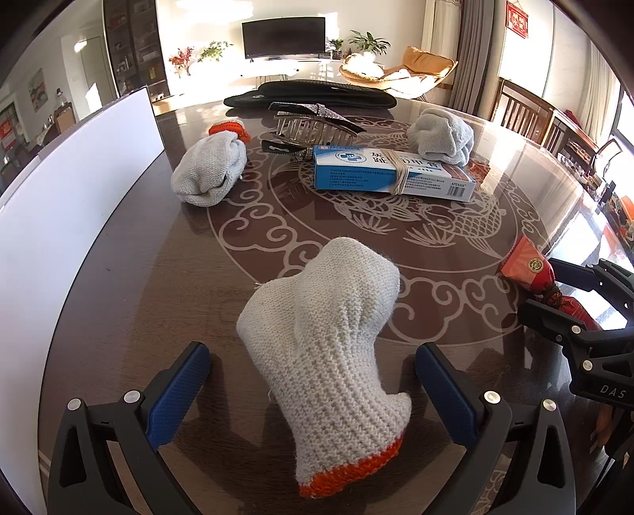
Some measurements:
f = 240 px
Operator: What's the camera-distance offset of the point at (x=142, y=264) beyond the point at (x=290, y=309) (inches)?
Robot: 2.4 inches
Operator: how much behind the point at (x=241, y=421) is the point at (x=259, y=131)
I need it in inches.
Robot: 6.9 inches
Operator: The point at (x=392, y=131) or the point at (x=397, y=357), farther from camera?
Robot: the point at (x=392, y=131)
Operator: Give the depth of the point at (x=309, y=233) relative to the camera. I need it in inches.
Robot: 6.4 inches
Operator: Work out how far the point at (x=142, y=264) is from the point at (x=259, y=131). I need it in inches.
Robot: 8.7 inches
